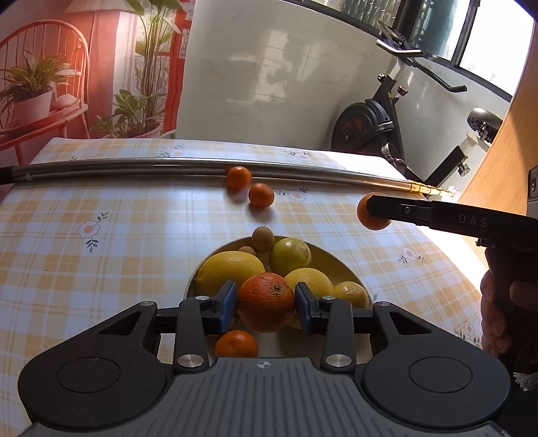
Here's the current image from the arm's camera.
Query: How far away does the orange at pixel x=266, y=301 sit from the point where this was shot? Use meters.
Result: Somewhere near 0.129 m.
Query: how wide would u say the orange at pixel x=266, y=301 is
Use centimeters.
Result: Something like 3.3 cm.
